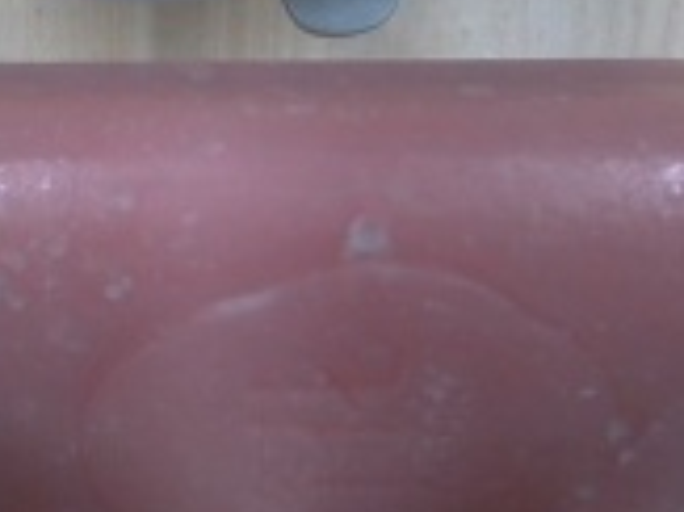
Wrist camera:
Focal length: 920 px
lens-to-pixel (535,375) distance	3.0 in
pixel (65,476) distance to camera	3.0 in
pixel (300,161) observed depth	2.6 in
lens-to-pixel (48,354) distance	2.8 in
